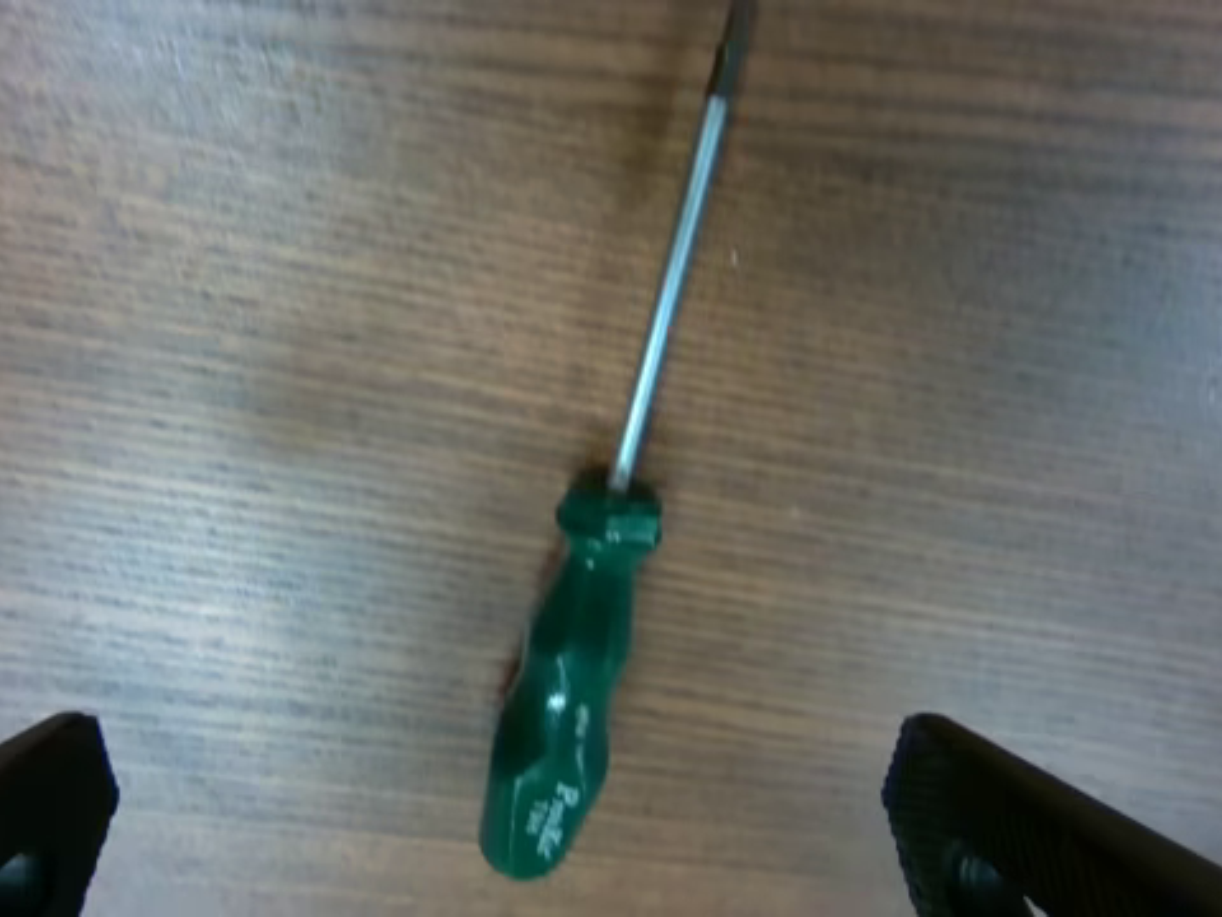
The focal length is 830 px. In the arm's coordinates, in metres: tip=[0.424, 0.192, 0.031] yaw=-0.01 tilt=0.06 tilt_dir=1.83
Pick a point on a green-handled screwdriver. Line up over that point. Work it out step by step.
Green-handled screwdriver: at (546, 773)
Where the gripper would land: (506, 563)
Offset right in the picture ≈ 0.006 m
Offset up in the picture ≈ -0.027 m
Picture right, in the arm's axes = (cos(yaw), sin(yaw)) = (cos(-0.01), sin(-0.01)) = (1.000, -0.010)
Picture up, in the arm's axes = (-sin(yaw), cos(yaw)) = (0.010, 1.000)
Move = offset right × picture right + offset up × picture up = 0.006 × (1.000, -0.010) + (-0.027) × (0.010, 1.000) = (0.006, -0.027) m
New position = tip + move = (0.424, 0.192) + (0.006, -0.027) = (0.430, 0.165) m
Length of the move = √(0.006² + (-0.027)²) = 0.028 m
Lined up to begin with (within 0.02 m)? 0.028 ≥ 0.02, so no
